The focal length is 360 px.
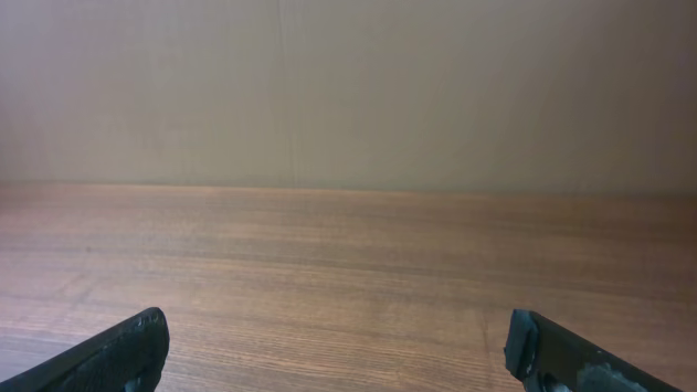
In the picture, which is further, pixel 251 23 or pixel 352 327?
pixel 251 23

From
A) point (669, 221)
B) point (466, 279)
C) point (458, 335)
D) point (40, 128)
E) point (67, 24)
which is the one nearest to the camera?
point (458, 335)

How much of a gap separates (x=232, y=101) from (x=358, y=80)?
0.226 meters

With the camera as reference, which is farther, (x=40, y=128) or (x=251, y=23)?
(x=40, y=128)

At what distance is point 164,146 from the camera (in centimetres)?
68.5

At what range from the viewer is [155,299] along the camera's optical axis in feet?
1.297

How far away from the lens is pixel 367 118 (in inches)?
23.69

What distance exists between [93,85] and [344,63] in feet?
1.563

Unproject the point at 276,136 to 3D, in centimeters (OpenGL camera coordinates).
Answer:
(-12.9, 10.7, -64.1)

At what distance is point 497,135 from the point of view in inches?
22.77

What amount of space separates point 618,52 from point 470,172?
26.0 centimetres

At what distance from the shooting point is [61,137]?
2.335ft

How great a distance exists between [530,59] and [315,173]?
0.389 metres

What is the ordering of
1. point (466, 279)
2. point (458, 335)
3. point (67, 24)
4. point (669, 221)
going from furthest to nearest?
point (67, 24) → point (669, 221) → point (466, 279) → point (458, 335)

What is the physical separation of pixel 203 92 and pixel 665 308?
694mm

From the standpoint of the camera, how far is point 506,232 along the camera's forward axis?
0.488m

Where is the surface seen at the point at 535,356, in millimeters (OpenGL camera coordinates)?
(45, -39, -86)

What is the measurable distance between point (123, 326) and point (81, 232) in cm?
59.7

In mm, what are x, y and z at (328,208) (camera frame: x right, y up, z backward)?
(-32, -20, -582)

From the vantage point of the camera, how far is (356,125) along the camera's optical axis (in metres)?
0.610

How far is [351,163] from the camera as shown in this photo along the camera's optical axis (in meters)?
0.640

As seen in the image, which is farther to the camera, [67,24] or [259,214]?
[67,24]

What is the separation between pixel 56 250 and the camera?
50.3 cm
